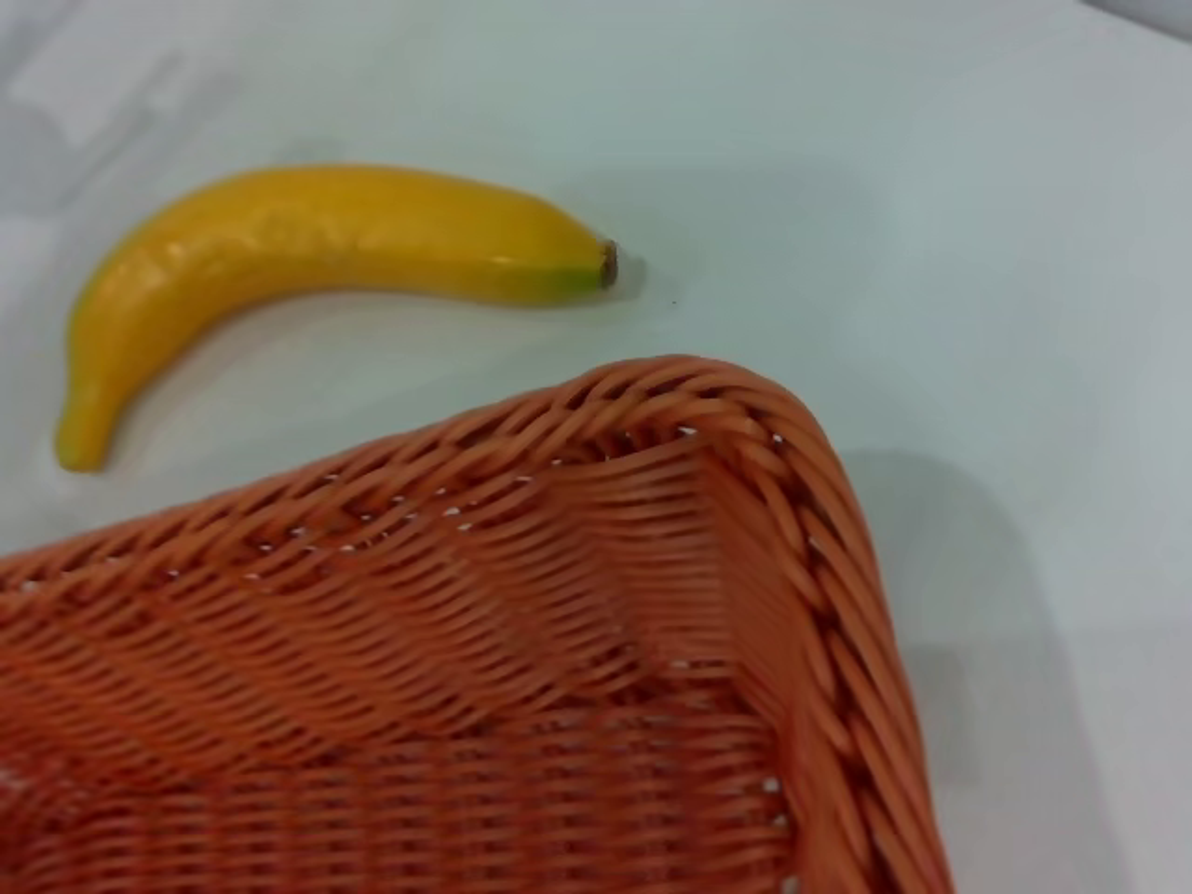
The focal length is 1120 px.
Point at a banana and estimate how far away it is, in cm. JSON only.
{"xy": [317, 252], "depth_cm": 35.3}
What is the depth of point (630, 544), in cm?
26.2
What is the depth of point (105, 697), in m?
0.288
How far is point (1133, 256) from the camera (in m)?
0.320
